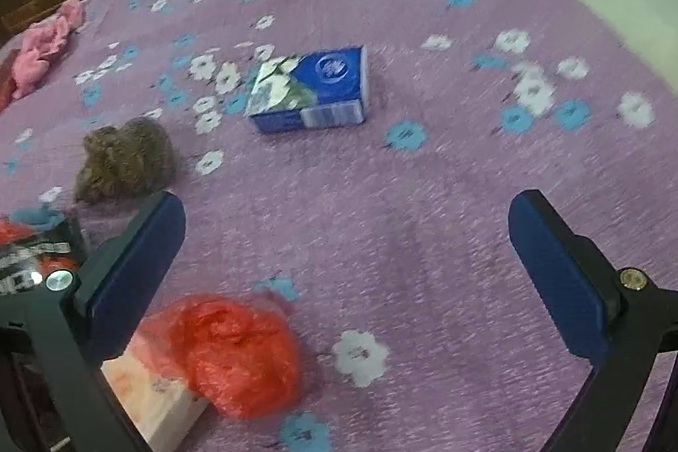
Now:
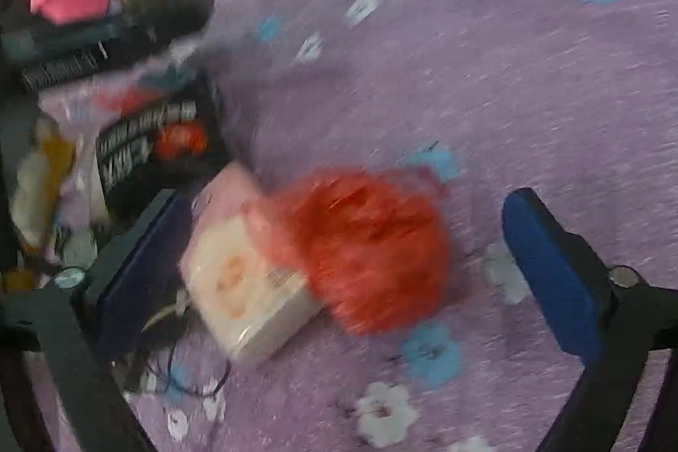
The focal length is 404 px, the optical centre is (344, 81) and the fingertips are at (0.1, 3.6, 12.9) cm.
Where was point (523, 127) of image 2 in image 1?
[349, 253]
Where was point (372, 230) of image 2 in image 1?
[234, 339]
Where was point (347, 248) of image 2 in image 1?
[216, 353]
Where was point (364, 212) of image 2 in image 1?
[226, 326]
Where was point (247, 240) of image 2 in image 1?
[130, 357]
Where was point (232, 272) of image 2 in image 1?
[121, 385]
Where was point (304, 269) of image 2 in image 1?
[183, 375]
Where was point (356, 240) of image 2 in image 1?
[222, 347]
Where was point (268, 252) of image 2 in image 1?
[150, 365]
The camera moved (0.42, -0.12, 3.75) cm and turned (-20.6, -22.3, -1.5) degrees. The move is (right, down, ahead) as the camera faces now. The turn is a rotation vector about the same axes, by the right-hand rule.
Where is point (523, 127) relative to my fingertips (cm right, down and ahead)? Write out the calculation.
Match in image 1: (349, 253)
Lens distortion: too large to triangulate
Estimated depth ≈ 13.6 cm
Right of the camera ≈ 6.5 cm
Down from the camera ≈ 1.7 cm
Offset = (right, down, depth) − fingertips = (6.5, 1.7, 13.6) − (0.1, 3.6, 12.9) = (6.4, -1.9, 0.7) cm
Is that point where the fingertips would close? no
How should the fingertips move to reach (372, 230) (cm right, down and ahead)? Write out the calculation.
Match in image 1: (234, 339)
Lens distortion: too large to triangulate
Estimated depth ≈ 11.7 cm
Right of the camera ≈ 0.8 cm
Down from the camera ≈ 4.6 cm
Offset = (right, down, depth) − fingertips = (0.8, 4.6, 11.7) − (0.1, 3.6, 12.9) = (0.7, 1.0, -1.2) cm
Is that point where the fingertips would close? yes
